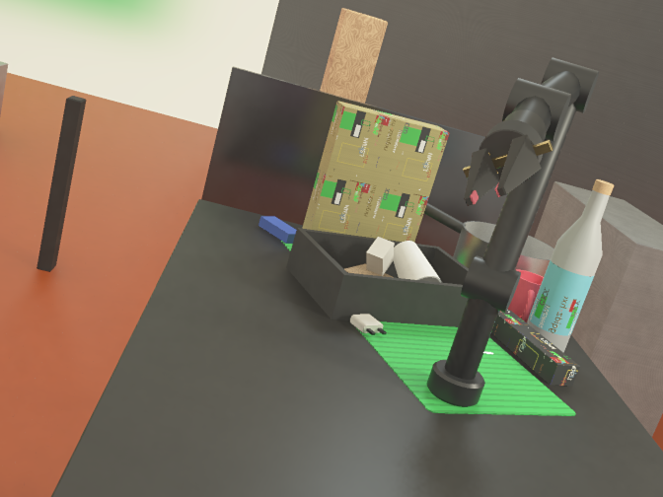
what is distance between the plug near <367, 324> and point <641, 381>
Use m. Reply in plain English.
They're about 1.6 m apart.

How far is point <535, 472> from me, looking through this camera, in m? Reply in plain English.
Its depth is about 0.9 m.

State how much farther from the camera the block near <277, 229> is than the plug near <367, 324>. Use m. Reply in plain English.
by 0.3 m

What's the z-distance of the bottle near <570, 272> from the camera, in m? Reply in plain English.
1.3 m or so.

is point <435, 259> closer than 2 m to the camera
True or false?
true

how much farther is point <444, 158> compared to point <397, 180>
Use m. Reply in plain English.
About 0.5 m further away.

what depth is point <659, 405> at
Use m. Reply in plain English.
Somewhere near 2.5 m.

How far is point <259, 257> from where the picture was taken, in m? Reply in plain English.
Roughly 1.4 m.

